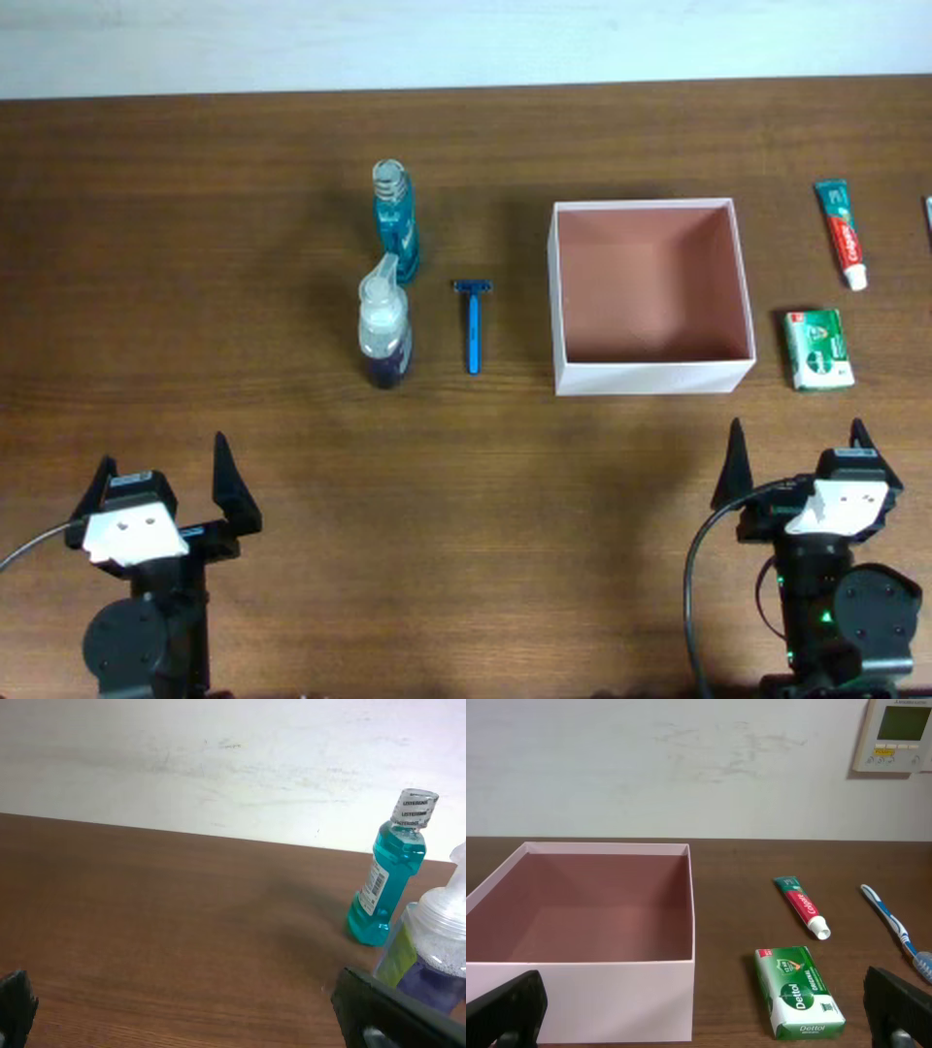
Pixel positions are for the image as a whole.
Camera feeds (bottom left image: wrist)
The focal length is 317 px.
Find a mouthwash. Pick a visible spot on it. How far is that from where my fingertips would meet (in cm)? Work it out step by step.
Where the fingertips would meet: pixel (183, 985), depth ≈ 9.5 cm
Mouthwash: pixel (389, 867), depth ≈ 32.5 cm
Ahead = object depth - fingertip depth = 32.5 - 9.5 = 23.0 cm
Right of the fingertips ≈ 21.2 cm
Down from the fingertips ≈ -4.0 cm
Distance = √(ahead² + right² + down²) = √(23.0² + 21.2² + (-4.0)²) = 31.5 cm
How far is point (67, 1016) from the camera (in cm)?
27.4
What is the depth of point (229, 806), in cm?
60.1
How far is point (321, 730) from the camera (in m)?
0.510
